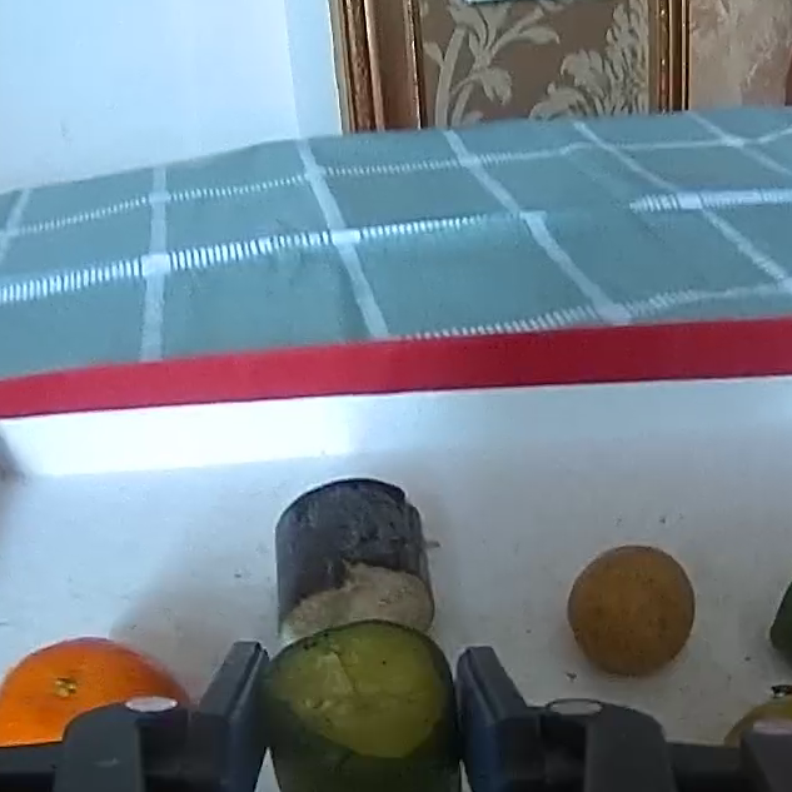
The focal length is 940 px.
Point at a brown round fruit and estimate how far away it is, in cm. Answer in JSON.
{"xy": [632, 613], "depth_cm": 19.5}
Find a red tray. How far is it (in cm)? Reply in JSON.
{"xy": [429, 364], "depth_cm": 27.6}
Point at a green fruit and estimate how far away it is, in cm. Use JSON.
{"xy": [364, 748], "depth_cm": 13.2}
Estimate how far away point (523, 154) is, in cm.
52.9
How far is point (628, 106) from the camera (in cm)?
91.6
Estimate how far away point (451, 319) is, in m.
0.365
